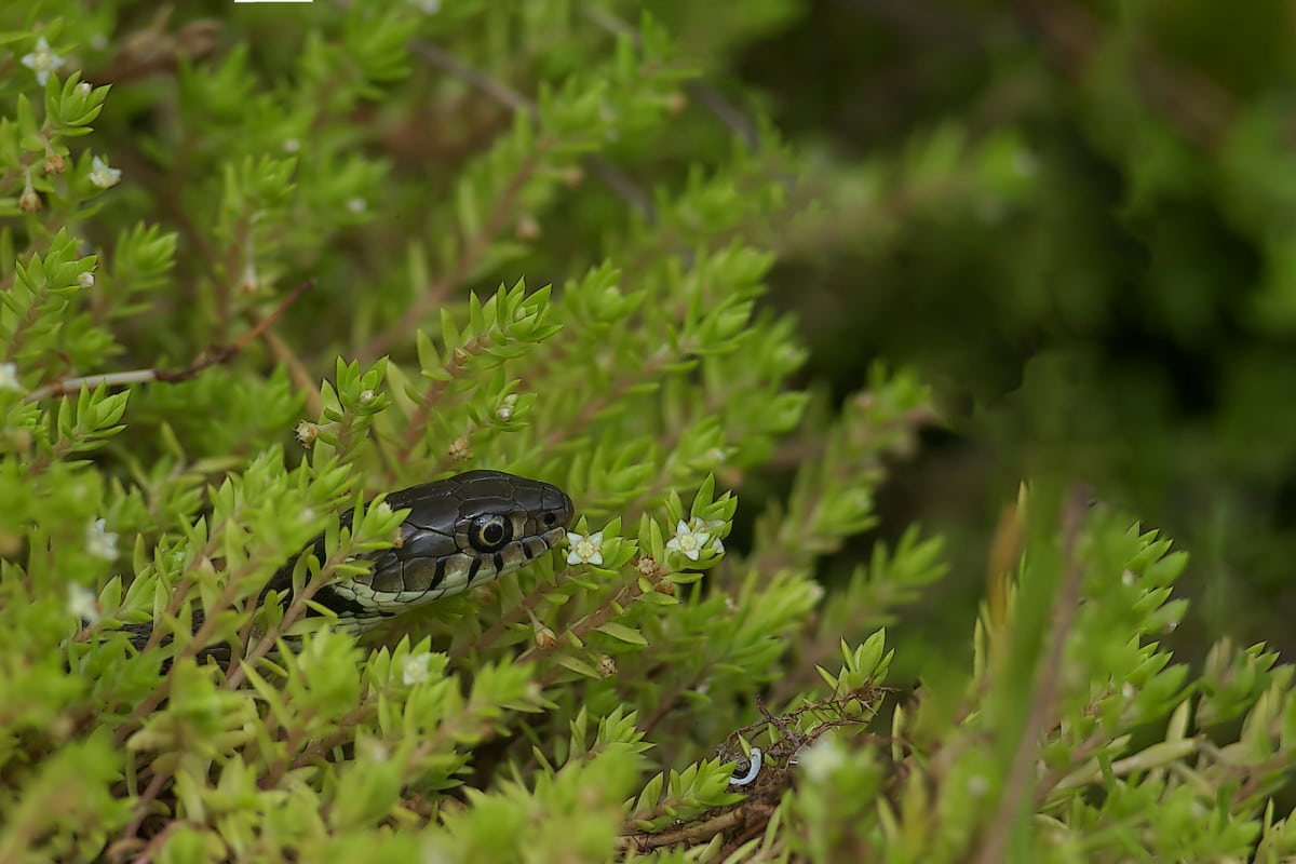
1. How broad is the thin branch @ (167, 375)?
It's about 0.2 centimetres across.
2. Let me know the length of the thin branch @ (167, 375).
Roughly 4.7 centimetres.
